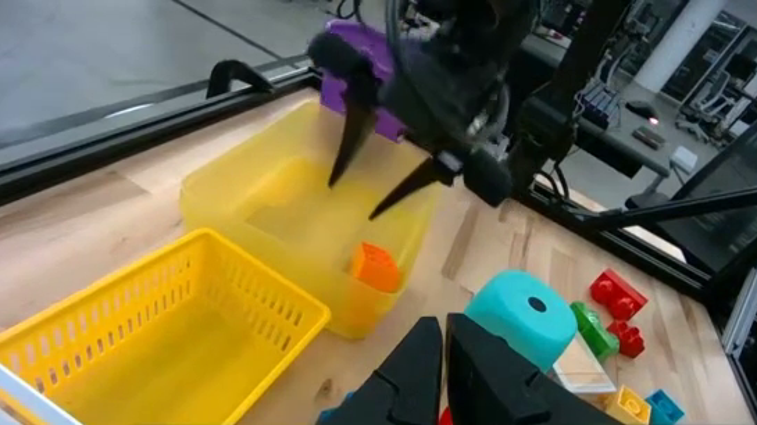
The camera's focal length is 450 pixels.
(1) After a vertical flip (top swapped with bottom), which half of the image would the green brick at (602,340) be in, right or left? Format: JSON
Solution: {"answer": "right"}
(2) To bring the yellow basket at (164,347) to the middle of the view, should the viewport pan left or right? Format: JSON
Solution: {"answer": "left"}
